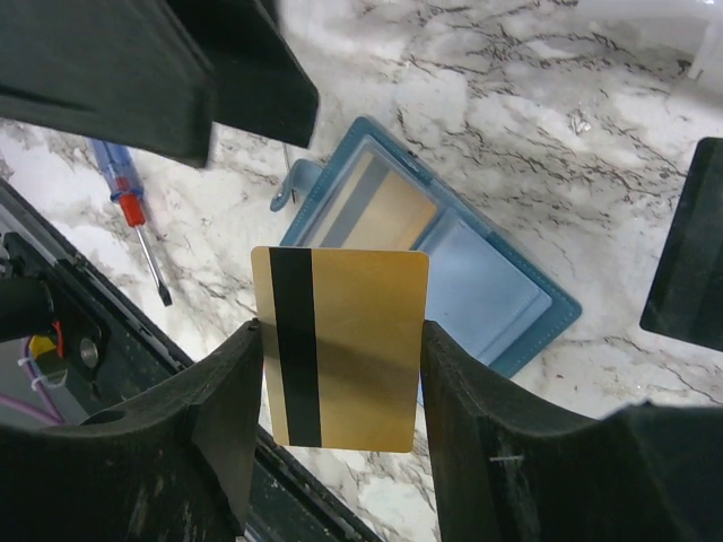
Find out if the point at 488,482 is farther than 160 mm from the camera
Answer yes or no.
No.

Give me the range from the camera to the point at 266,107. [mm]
115 mm.

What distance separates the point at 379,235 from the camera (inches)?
9.9 in.

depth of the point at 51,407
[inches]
19.6 in.

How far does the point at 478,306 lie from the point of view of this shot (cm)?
22.7 cm.

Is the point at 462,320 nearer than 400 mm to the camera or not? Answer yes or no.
Yes.

